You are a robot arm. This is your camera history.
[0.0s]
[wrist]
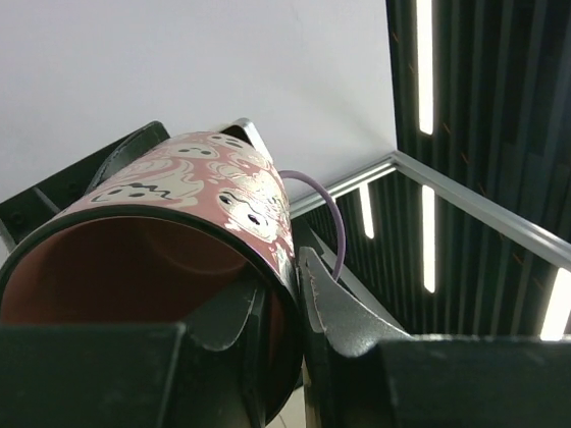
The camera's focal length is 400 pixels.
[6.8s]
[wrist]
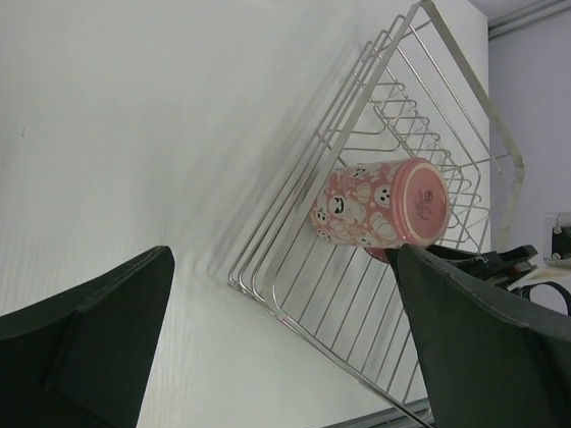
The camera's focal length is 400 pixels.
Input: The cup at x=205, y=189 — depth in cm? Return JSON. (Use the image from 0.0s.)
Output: {"estimate_cm": 12.4}
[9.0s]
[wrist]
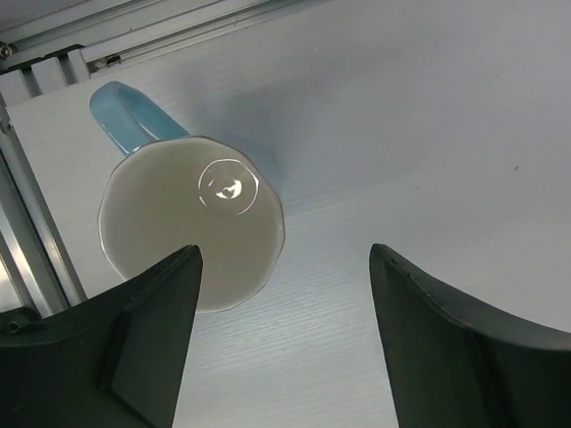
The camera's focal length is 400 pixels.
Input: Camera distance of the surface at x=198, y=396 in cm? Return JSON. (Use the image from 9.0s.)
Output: {"estimate_cm": 33.1}
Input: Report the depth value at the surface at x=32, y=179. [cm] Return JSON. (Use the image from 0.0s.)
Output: {"estimate_cm": 66.8}
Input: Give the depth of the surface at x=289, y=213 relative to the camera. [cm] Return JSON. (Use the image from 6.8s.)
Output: {"estimate_cm": 45.1}
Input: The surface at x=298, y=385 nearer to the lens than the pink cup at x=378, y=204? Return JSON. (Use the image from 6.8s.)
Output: {"estimate": false}
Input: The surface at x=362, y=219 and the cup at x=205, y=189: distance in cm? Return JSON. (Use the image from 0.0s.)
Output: {"estimate_cm": 385.9}
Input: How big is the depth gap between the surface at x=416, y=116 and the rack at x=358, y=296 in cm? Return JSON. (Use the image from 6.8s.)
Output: {"estimate_cm": 8.7}
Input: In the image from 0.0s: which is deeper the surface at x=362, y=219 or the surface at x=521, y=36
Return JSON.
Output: {"estimate": "surface at x=362, y=219"}
